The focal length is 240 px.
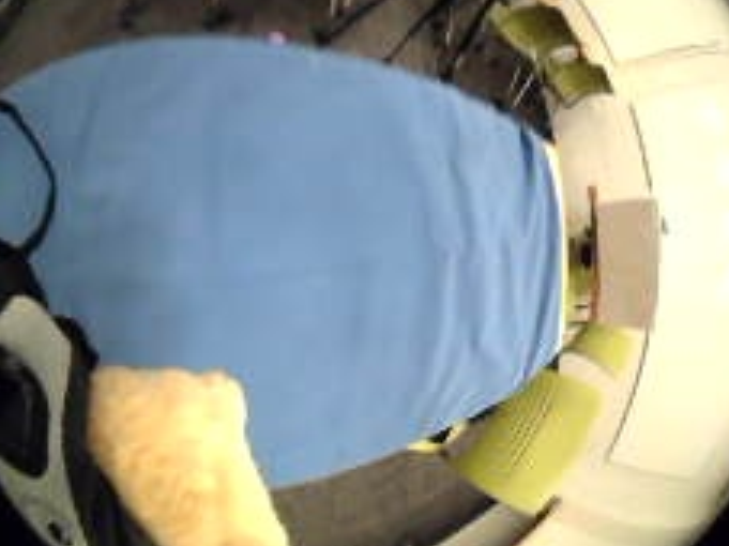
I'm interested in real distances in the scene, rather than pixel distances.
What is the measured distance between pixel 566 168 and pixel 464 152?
97.17 inches

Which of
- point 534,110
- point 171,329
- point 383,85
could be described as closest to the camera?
point 171,329

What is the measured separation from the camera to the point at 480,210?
29.3cm

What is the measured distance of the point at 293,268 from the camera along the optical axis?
203mm

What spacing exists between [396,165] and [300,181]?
0.10 metres

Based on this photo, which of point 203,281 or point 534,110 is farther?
point 534,110

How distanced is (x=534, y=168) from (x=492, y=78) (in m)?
1.91

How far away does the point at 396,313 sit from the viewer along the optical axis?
0.25 meters

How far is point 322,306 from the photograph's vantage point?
21.5 centimetres

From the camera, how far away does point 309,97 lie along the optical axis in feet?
0.64

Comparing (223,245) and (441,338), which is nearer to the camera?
(223,245)

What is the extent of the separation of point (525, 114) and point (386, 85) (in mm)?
2265

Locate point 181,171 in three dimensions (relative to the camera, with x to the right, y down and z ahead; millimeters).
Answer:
(-147, -82, 156)

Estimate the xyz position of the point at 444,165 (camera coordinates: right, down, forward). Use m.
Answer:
(0.095, -0.128, 0.265)

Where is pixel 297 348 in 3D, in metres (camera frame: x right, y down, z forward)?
(-0.060, 0.068, 0.207)

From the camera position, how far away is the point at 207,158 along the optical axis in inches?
6.45

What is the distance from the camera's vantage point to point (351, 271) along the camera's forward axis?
0.23 m

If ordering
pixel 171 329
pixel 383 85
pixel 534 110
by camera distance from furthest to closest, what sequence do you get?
pixel 534 110 → pixel 383 85 → pixel 171 329

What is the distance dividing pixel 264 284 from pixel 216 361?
0.258 ft

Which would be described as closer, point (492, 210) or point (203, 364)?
point (203, 364)

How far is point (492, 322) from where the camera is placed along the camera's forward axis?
1.036 ft

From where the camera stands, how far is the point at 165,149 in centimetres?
14.7

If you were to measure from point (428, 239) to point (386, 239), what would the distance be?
0.05m
